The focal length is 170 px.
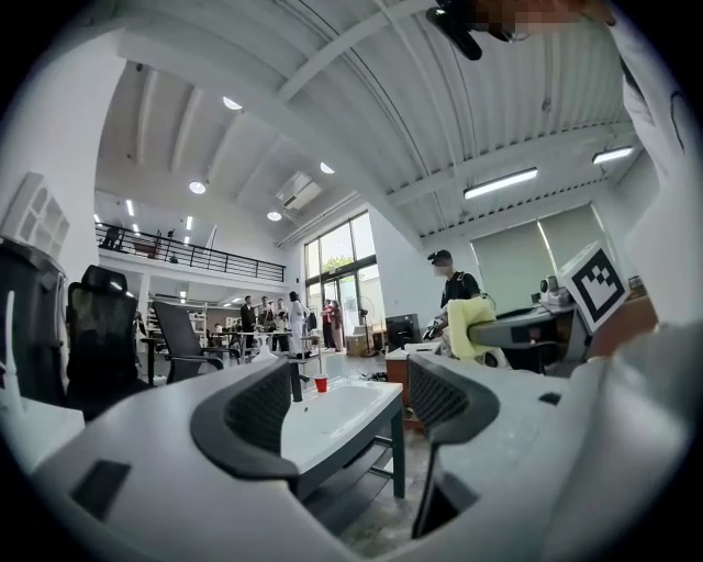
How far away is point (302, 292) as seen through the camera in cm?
636.0

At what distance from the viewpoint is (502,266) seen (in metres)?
2.916

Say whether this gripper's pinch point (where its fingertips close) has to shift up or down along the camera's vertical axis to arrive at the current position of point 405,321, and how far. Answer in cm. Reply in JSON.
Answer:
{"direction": "down", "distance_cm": 81.5}

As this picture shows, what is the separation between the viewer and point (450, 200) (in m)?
2.528

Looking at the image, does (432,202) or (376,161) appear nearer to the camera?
(376,161)

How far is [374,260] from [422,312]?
2.156 metres

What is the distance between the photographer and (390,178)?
2081mm

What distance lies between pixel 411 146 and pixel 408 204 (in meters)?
1.186

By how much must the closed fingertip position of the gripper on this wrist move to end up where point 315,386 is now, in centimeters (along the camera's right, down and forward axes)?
(-18.5, 52.1, 66.4)

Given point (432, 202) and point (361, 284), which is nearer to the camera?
point (432, 202)

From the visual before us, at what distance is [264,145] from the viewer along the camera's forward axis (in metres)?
3.674

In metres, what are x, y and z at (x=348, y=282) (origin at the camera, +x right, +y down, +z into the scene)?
(-0.021, 0.142, 5.557)

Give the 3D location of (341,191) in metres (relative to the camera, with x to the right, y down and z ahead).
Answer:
(-0.283, -2.974, 5.264)

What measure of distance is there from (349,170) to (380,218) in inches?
131.43

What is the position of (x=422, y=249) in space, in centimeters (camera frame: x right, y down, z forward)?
(184.0, -72.7, 394.3)

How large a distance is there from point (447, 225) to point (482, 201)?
98.4 centimetres

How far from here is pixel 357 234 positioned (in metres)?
5.662

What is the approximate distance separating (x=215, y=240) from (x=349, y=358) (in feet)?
19.163

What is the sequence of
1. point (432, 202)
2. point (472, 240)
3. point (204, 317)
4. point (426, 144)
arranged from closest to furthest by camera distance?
1. point (426, 144)
2. point (432, 202)
3. point (472, 240)
4. point (204, 317)

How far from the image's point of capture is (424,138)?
1.450 meters

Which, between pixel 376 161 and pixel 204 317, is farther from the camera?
pixel 204 317

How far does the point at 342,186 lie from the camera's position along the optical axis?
528.4 centimetres

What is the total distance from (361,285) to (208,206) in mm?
6064

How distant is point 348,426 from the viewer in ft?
1.370

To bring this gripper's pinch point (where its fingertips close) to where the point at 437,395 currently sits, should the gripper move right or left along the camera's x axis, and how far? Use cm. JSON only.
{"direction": "right", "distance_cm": 2.9}

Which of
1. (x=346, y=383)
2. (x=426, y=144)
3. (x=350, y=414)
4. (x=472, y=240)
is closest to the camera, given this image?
(x=350, y=414)

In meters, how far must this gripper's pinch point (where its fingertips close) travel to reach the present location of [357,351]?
4.256
